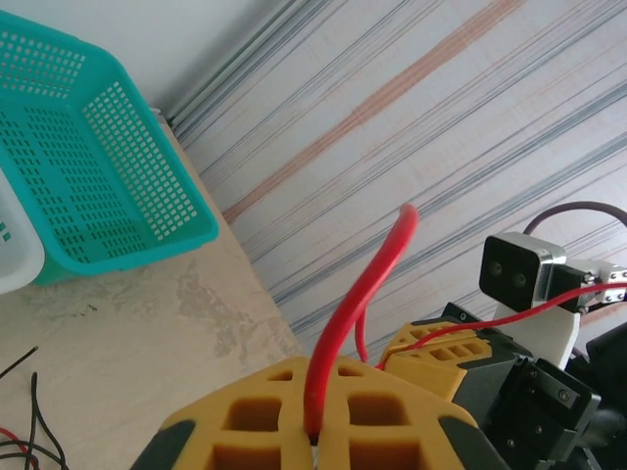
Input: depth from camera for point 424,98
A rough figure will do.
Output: 71 cm
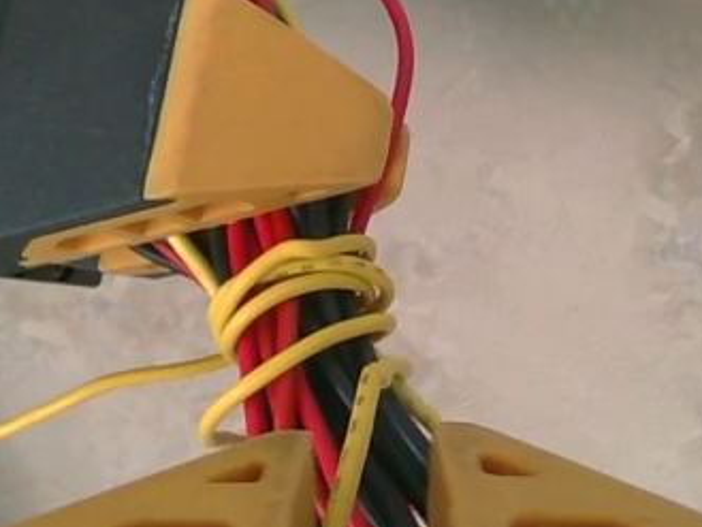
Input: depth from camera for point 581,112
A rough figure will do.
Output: 39 cm
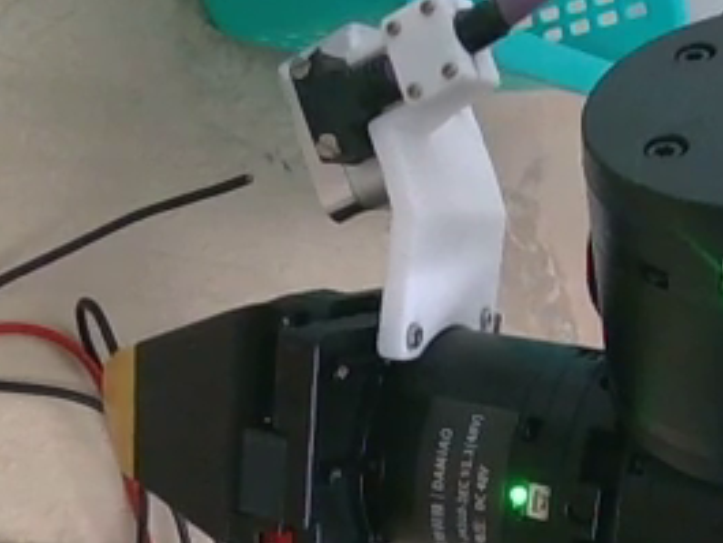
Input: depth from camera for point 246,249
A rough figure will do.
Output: 41 cm
